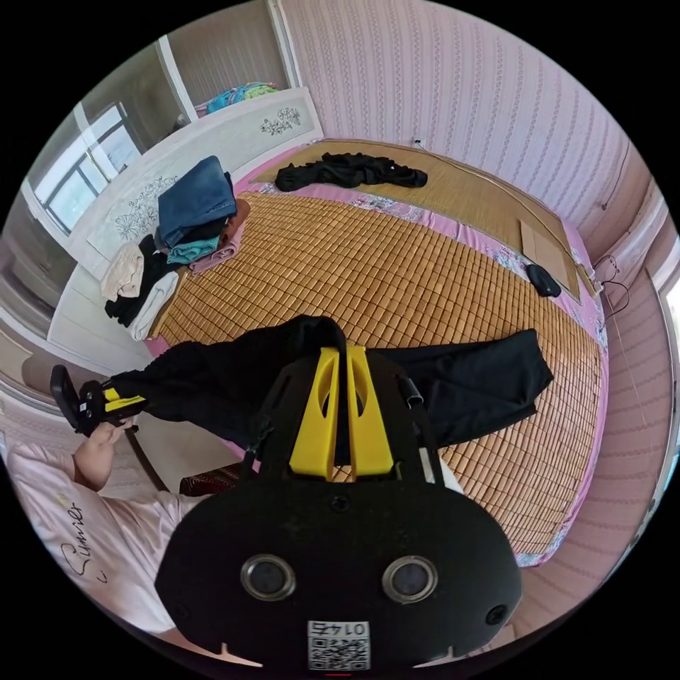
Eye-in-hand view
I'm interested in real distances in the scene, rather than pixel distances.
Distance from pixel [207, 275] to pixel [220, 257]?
8.8 cm or so.

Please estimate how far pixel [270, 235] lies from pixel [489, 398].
approx 92.8 cm

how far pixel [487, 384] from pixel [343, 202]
Somewhere around 86.8 cm.

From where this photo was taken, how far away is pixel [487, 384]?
I'd say 43.1 cm.

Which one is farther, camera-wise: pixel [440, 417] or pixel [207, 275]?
My answer is pixel [207, 275].

